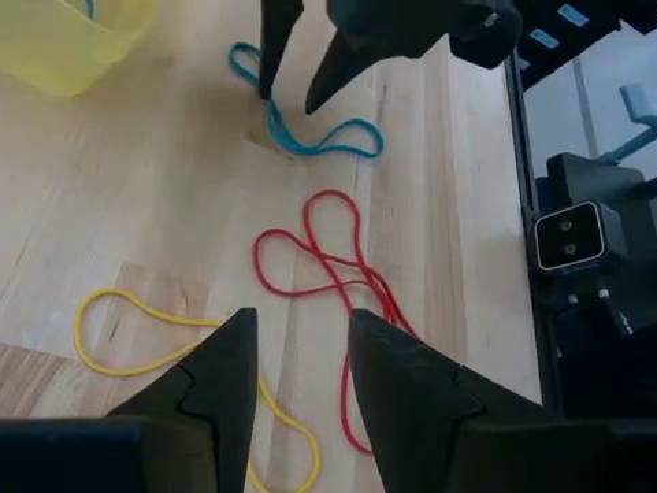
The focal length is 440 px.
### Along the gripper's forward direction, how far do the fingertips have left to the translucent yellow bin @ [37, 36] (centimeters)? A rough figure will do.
11 centimetres

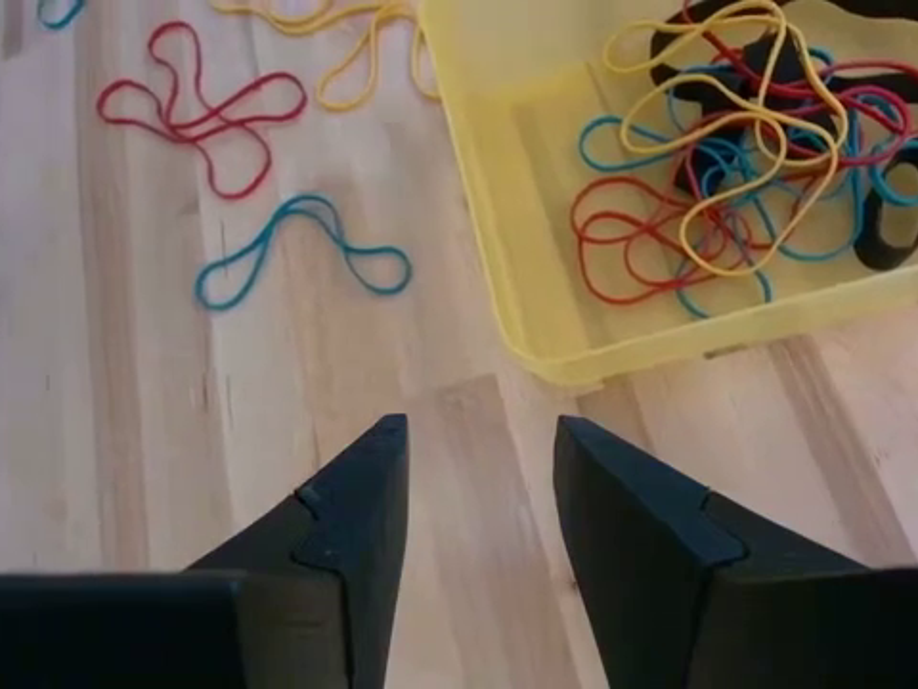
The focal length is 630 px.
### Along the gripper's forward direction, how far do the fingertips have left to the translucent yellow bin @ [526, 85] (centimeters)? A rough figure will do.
25 centimetres

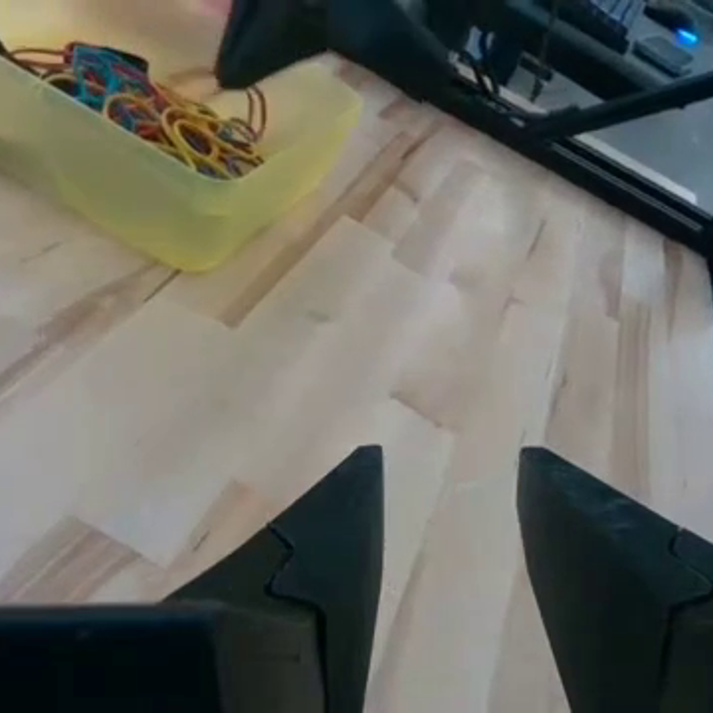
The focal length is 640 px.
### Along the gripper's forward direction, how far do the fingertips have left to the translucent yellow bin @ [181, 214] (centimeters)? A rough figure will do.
23 centimetres

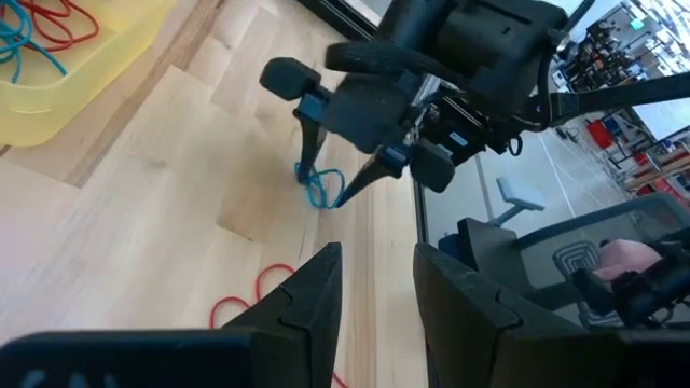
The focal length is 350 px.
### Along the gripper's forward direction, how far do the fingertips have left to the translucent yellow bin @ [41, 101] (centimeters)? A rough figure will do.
9 centimetres

